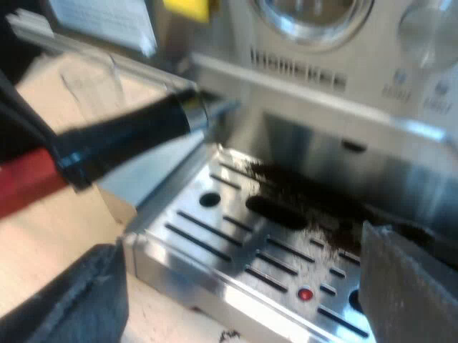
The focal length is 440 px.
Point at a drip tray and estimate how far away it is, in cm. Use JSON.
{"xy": [260, 262], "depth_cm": 33.5}
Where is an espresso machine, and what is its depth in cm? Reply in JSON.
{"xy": [299, 224], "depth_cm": 35.5}
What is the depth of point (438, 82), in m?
0.14
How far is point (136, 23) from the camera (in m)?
0.20
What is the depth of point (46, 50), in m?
0.68
